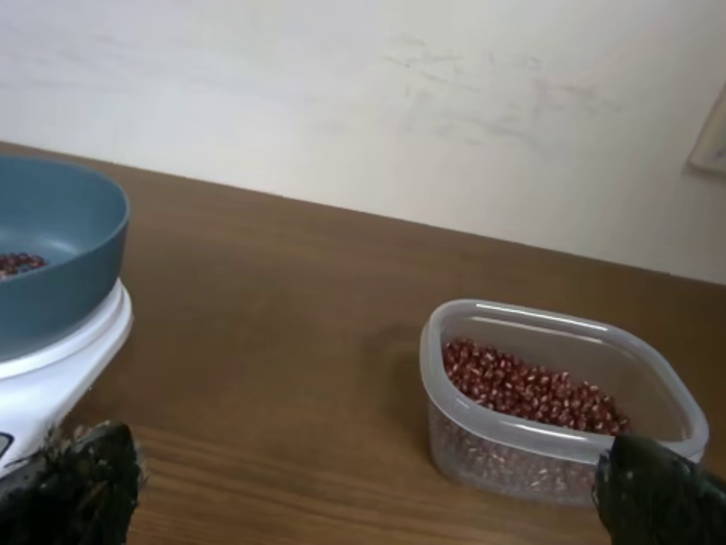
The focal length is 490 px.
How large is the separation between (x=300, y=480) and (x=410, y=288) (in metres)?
0.245

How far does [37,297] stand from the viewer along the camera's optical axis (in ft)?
0.809

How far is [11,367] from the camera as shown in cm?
27.1

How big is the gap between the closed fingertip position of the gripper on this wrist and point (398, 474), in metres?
0.221

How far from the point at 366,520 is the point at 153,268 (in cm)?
29.2

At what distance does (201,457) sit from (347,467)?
8.5 cm

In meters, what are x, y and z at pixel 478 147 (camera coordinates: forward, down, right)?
(0.576, -0.148, 0.137)

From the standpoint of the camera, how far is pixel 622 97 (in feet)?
1.749

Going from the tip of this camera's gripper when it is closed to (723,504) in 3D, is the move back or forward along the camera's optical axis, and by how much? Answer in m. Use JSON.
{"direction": "back", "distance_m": 0.031}

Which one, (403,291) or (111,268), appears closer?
(111,268)

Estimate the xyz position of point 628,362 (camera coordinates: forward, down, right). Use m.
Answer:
(0.328, 0.061, 0.181)

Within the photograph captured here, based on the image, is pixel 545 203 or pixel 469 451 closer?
pixel 469 451

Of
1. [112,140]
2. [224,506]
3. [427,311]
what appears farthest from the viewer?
[112,140]

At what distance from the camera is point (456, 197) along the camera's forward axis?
60.9cm

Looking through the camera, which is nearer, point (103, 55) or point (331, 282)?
point (331, 282)

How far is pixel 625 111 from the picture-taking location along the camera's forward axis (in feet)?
1.771

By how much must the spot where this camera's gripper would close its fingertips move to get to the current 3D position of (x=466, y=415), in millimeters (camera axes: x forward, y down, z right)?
(154, 38, 51)

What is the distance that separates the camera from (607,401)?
0.331 metres

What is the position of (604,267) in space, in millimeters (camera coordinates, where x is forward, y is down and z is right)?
(612, -7, 306)

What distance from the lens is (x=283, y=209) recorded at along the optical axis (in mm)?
598

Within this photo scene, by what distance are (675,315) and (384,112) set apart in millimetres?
398

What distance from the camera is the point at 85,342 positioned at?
0.302 meters

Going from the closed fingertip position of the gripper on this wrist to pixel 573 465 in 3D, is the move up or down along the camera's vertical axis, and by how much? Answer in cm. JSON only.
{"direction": "down", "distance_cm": 6.7}

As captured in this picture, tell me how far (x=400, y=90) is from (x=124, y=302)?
1.214 feet

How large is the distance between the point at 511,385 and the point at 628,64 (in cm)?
40.4

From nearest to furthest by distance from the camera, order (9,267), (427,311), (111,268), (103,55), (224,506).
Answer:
(224,506) < (111,268) < (9,267) < (427,311) < (103,55)

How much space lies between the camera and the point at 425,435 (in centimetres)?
32.6
